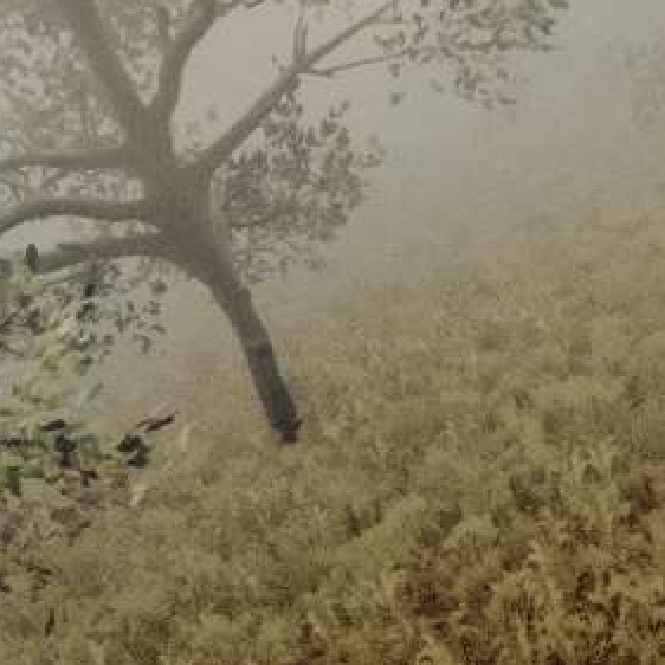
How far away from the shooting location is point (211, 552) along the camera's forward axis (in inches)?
325

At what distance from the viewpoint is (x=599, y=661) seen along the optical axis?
15.2ft

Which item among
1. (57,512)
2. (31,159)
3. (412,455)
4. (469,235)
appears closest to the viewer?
(57,512)

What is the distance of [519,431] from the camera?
25.9 feet

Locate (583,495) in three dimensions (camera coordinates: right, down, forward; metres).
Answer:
(2.00, 1.31, 5.69)

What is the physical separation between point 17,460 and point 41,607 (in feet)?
13.1

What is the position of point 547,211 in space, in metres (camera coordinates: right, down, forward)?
(5.15, -2.84, 17.55)

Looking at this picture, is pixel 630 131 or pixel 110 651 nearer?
pixel 110 651

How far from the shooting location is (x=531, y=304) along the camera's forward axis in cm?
1093

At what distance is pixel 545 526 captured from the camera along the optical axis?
597 cm

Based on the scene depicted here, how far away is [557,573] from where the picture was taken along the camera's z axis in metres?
5.32

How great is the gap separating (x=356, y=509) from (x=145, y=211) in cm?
463

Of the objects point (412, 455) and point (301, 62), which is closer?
point (412, 455)

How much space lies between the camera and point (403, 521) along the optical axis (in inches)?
286

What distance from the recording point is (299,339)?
51.6 feet

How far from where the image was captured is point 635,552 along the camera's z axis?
490 centimetres

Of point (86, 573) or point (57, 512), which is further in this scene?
point (86, 573)

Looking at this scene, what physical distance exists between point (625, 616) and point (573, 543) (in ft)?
3.35

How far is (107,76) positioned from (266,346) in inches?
146

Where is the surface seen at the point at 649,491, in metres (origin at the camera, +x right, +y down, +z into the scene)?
(2.85, 1.43, 6.31)

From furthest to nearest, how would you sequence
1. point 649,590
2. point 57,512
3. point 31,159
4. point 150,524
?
point 31,159 → point 150,524 → point 57,512 → point 649,590

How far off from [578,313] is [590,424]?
4.02m

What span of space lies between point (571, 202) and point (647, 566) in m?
13.9
